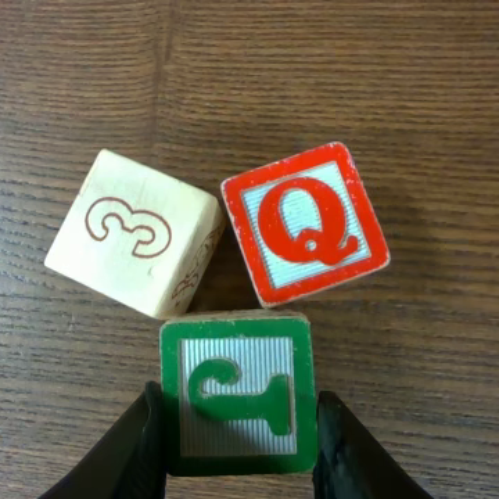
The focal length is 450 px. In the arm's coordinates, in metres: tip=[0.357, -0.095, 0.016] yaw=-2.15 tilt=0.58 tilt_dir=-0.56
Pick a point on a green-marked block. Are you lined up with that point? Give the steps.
Green-marked block: at (236, 354)
Spot straight below the gripper: (241, 413)
Error right in the image ≈ -0.002 m
Error up in the image ≈ 0.013 m
Image right, in the arm's axes = (cos(yaw), sin(yaw)) = (cos(-2.15), sin(-2.15)) = (-0.547, -0.837)
Image up, in the arm's axes = (-sin(yaw), cos(yaw)) = (0.837, -0.547)
Move = error right × image right + error up × image up = -0.002 × (-0.547, -0.837) + 0.013 × (0.837, -0.547) = (0.012, -0.005) m
Target = tip + move = (0.357, -0.095) + (0.012, -0.005) = (0.369, -0.100) m
Distance to move = √(0.012² + (-0.005)²) = 0.013 m
Lined up (within 0.02 m)? 0.013 < 0.02, so yes
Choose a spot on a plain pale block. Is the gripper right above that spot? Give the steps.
Plain pale block: at (143, 226)
Spot straight below the gripper: (241, 413)
Error right in the image ≈ -0.022 m
Error up in the image ≈ 0.041 m
Image right, in the arm's axes = (cos(yaw), sin(yaw)) = (cos(-2.15), sin(-2.15)) = (-0.547, -0.837)
Image up, in the arm's axes = (-sin(yaw), cos(yaw)) = (0.837, -0.547)
Move = error right × image right + error up × image up = -0.022 × (-0.547, -0.837) + 0.041 × (0.837, -0.547) = (0.046, -0.004) m
Target = tip + move = (0.357, -0.095) + (0.046, -0.004) = (0.403, -0.099) m
Distance to move = √(0.046² + (-0.004)²) = 0.046 m
Lined up (within 0.02 m)? 0.046 ≥ 0.02, so no
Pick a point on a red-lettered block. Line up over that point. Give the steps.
Red-lettered block: at (297, 201)
Spot straight below the gripper: (241, 413)
Error right in the image ≈ 0.012 m
Error up in the image ≈ 0.045 m
Image right, in the arm's axes = (cos(yaw), sin(yaw)) = (cos(-2.15), sin(-2.15)) = (-0.547, -0.837)
Image up, in the arm's axes = (-sin(yaw), cos(yaw)) = (0.837, -0.547)
Move = error right × image right + error up × image up = 0.012 × (-0.547, -0.837) + 0.045 × (0.837, -0.547) = (0.031, -0.035) m
Target = tip + move = (0.357, -0.095) + (0.031, -0.035) = (0.388, -0.130) m
Distance to move = √(0.031² + (-0.035)²) = 0.047 m
Lined up already (within 0.02 m)? 0.047 ≥ 0.02, so no
